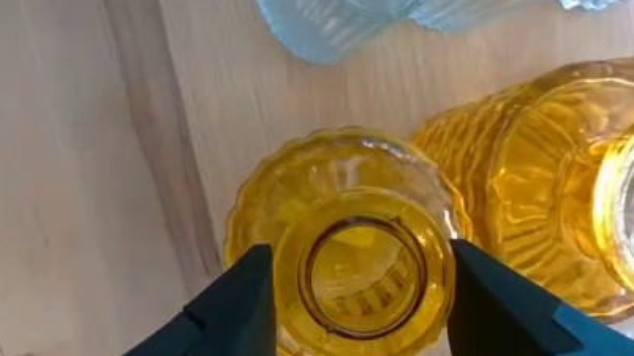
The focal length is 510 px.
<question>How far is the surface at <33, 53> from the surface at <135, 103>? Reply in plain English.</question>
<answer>Roughly 46 mm.</answer>
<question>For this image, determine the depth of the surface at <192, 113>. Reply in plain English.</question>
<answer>I'd estimate 189 mm.</answer>
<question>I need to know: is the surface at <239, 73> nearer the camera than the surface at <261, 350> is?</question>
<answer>no</answer>
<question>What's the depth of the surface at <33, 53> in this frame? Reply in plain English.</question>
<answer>Around 215 mm.</answer>
